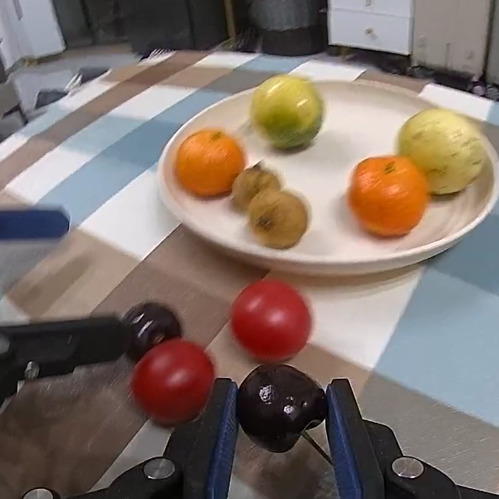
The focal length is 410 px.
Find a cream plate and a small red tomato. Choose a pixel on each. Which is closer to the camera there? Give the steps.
Cream plate: at (366, 116), depth ~ 27.5 cm
Small red tomato: at (270, 311), depth ~ 14.8 cm
Compare the depths: 14.8 < 27.5
Closer to the camera: small red tomato
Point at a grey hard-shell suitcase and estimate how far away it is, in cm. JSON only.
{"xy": [461, 39], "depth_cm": 117.3}
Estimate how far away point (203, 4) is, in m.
1.602
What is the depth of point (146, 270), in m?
0.203
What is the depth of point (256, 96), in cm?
23.5
